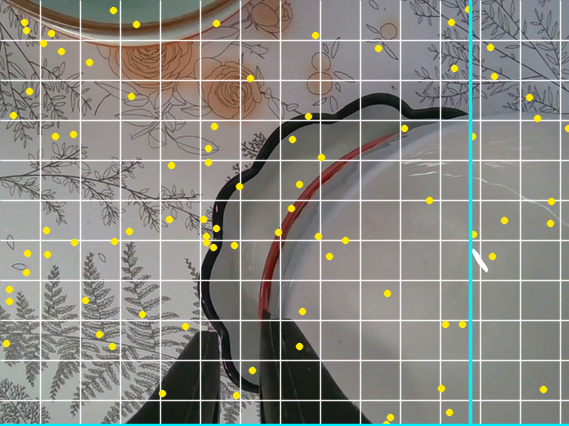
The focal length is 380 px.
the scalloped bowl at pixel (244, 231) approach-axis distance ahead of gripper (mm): 70
